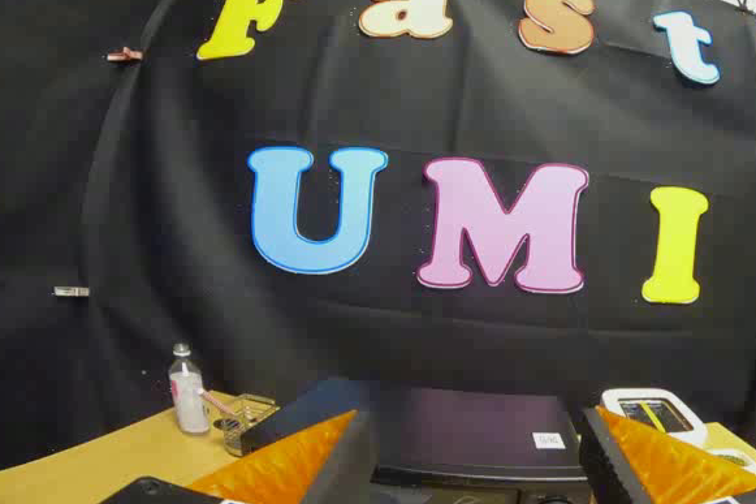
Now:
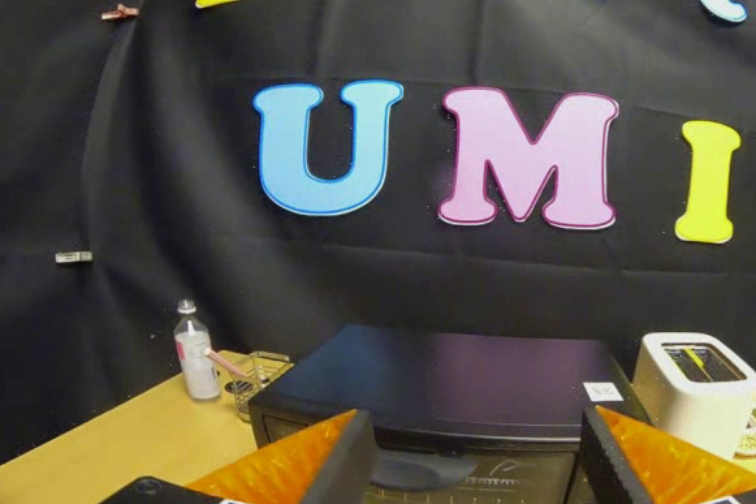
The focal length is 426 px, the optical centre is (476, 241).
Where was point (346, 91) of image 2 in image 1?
[335, 157]
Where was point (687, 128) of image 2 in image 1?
[656, 194]
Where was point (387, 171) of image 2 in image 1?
[370, 235]
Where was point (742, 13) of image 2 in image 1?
[715, 74]
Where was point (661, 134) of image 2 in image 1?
[630, 202]
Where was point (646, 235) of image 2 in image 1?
[613, 297]
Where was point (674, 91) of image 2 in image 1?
[644, 158]
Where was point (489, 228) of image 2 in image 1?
[465, 291]
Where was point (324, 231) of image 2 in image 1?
[311, 287]
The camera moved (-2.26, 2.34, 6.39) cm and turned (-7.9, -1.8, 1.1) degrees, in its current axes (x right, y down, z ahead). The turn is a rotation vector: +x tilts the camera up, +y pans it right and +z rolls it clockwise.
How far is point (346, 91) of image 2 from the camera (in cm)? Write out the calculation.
Match in image 1: (335, 157)
Lens distortion: too large to triangulate
Depth ≈ 81.6 cm
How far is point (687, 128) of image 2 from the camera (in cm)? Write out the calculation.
Match in image 1: (656, 194)
Lens distortion: too large to triangulate
Depth ≈ 85.4 cm
